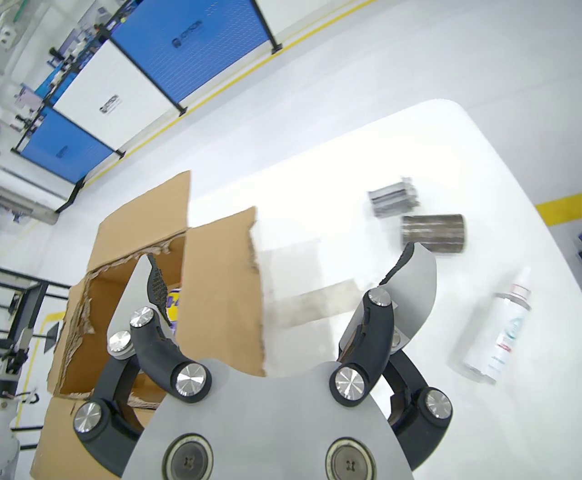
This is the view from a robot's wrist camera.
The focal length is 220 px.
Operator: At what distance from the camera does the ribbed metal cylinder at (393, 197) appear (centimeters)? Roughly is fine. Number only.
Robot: 32
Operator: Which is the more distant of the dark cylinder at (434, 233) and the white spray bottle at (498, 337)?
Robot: dark cylinder
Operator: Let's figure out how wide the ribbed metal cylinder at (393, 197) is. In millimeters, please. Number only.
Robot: 67
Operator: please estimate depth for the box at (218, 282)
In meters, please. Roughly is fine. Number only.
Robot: 0.27
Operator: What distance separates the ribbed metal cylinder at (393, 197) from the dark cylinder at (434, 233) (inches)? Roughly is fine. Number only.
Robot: 3
